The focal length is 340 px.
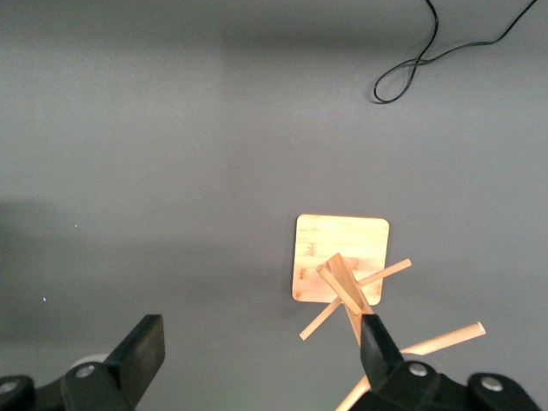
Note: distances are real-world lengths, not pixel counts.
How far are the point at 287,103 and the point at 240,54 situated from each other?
10.9 centimetres

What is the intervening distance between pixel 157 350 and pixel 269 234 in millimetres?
452

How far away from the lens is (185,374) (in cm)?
65.0

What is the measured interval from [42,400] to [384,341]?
113 millimetres

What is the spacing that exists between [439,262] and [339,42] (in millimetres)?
418

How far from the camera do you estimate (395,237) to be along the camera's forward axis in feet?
1.938

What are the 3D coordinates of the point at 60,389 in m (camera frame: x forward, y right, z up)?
(0.101, -0.065, -0.056)

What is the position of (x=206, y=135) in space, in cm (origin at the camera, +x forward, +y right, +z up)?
(57.1, -11.5, 11.8)

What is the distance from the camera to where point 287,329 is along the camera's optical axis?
0.627 meters

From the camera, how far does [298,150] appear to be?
0.571m

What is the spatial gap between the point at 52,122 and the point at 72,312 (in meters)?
0.349

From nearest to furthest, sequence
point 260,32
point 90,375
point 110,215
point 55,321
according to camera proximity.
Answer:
point 90,375 → point 260,32 → point 110,215 → point 55,321

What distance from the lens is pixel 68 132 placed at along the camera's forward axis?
0.577 metres

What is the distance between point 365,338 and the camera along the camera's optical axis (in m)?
0.139

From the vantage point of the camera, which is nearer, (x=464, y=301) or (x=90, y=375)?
(x=90, y=375)

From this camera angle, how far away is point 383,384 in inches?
4.14

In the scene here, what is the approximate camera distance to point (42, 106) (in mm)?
571

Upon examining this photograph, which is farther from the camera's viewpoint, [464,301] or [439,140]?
[464,301]

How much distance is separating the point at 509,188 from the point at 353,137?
28.6 centimetres

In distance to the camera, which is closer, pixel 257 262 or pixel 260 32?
pixel 260 32

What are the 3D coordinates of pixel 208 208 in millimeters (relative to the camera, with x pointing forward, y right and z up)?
(592, -114, -5)

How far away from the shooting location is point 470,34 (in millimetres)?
531

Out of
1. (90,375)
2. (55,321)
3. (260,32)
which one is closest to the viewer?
(90,375)
